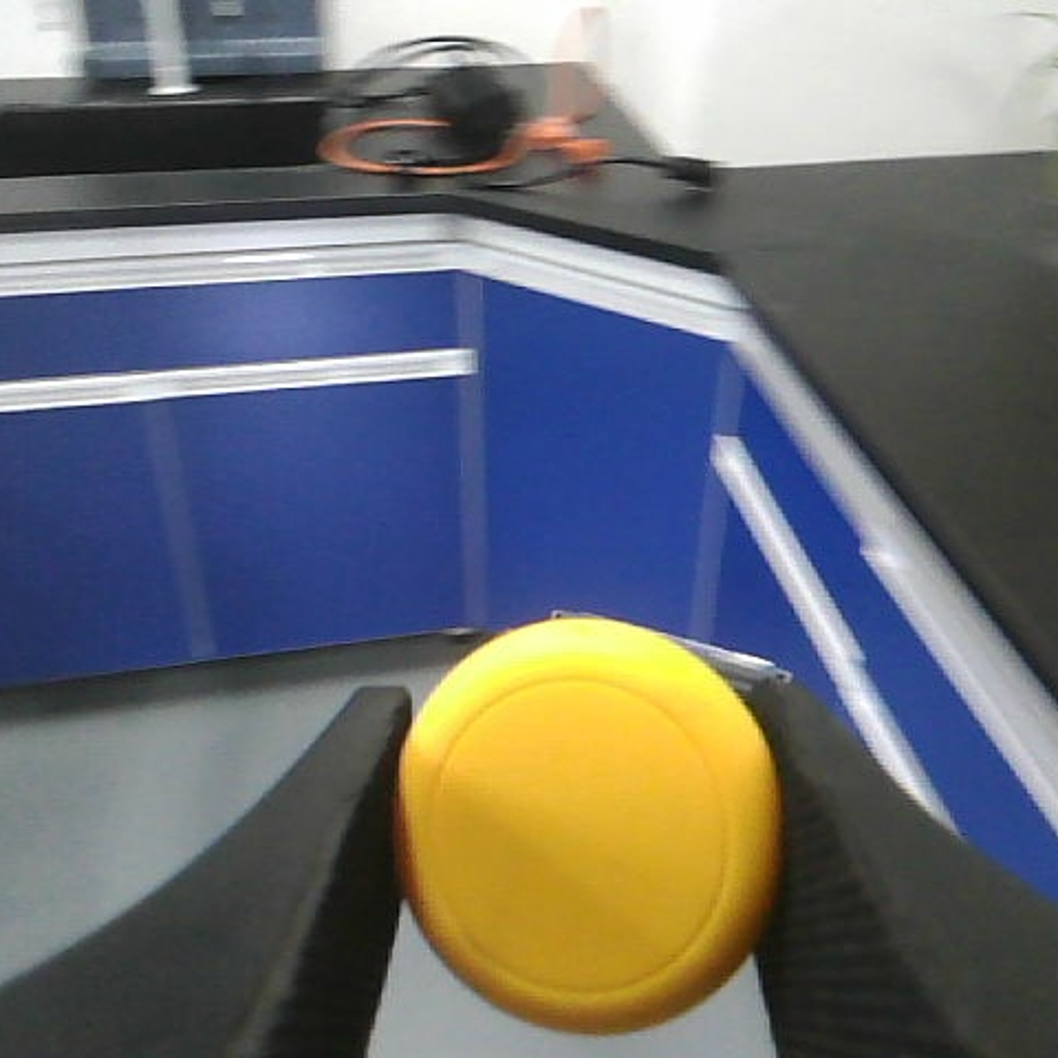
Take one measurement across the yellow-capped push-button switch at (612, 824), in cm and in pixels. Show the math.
Physical size ~ 3.6 cm
Endpoints: (400, 824), (779, 824)
Size in the image = 779 - 400 = 379 px
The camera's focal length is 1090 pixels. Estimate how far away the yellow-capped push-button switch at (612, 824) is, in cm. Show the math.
Distance = focal length * physical size / size in the image = 1090 * 3.6 / 379 = 10.4 cm
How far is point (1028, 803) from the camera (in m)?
0.680
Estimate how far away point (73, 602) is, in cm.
152.2
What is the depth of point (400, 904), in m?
0.111
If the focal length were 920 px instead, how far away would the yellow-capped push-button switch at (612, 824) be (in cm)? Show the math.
Distance = focal length * physical size / size in the image = 920 * 3.6 / 379 = 8.7 cm
